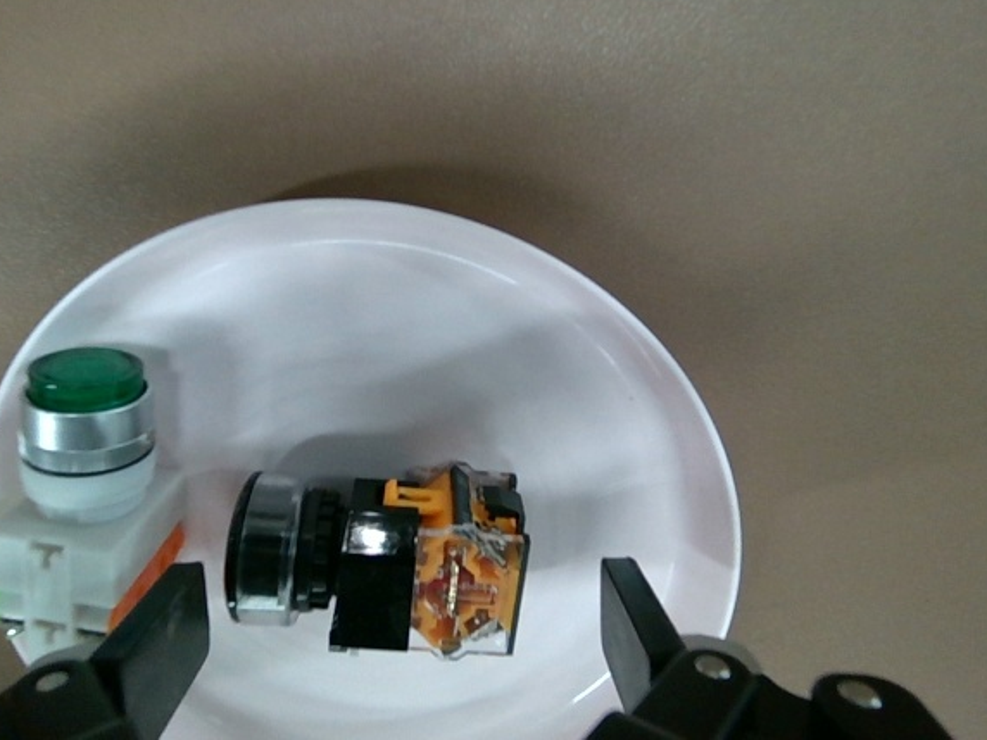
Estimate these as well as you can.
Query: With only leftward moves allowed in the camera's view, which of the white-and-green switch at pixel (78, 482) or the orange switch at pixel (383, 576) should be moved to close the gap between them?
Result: the orange switch
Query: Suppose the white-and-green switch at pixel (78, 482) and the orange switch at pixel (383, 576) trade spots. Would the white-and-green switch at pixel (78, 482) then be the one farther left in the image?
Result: no
